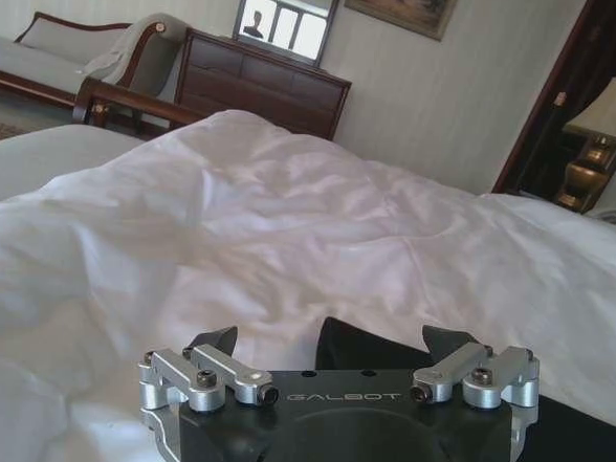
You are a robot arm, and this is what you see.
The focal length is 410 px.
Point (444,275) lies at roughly 61.0 centimetres from the camera.
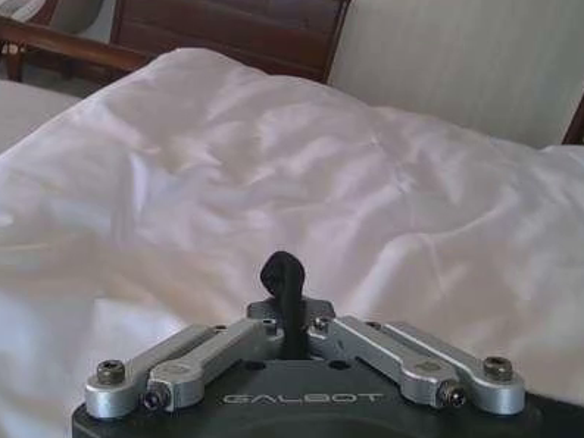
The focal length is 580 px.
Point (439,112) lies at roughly 358.4 centimetres from the camera.
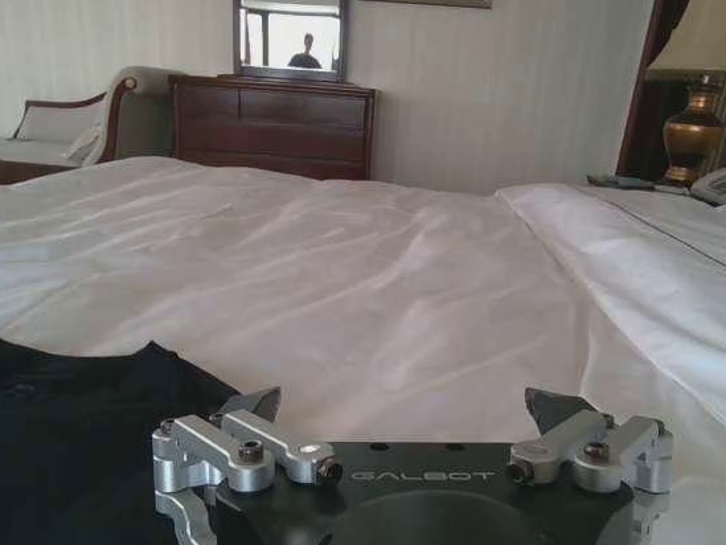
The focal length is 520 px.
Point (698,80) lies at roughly 192.6 centimetres from the camera.
